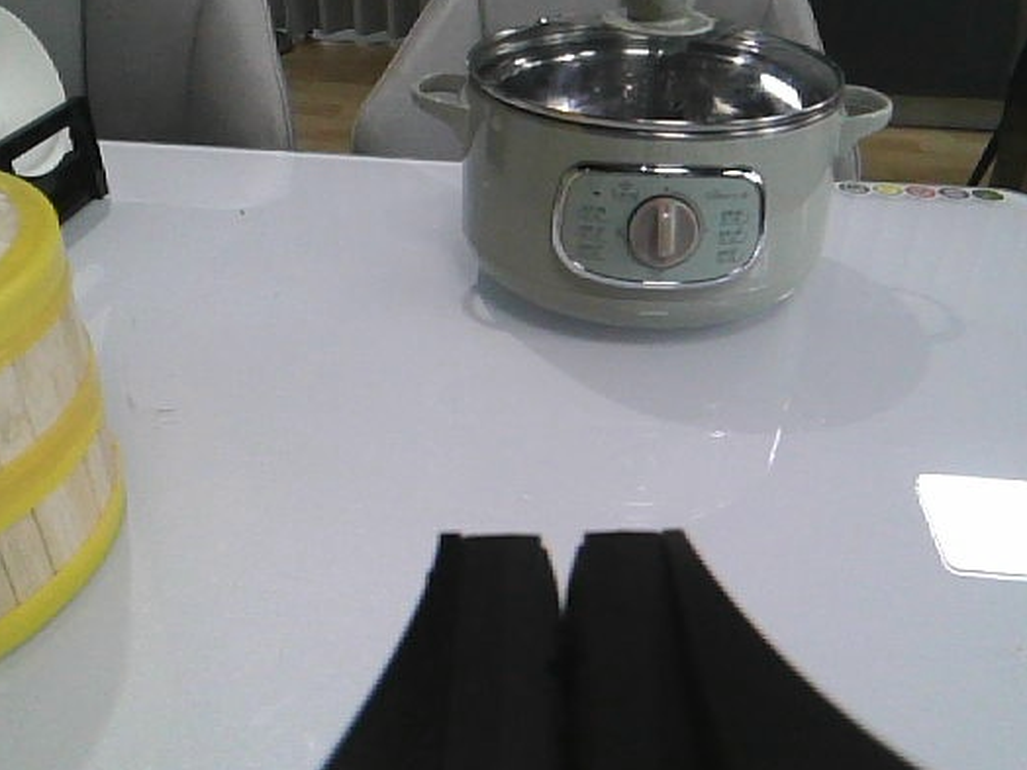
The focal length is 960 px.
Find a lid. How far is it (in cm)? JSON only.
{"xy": [669, 71], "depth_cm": 59.0}
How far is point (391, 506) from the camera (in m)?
0.465
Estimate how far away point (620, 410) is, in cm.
53.9
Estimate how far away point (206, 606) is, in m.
0.409
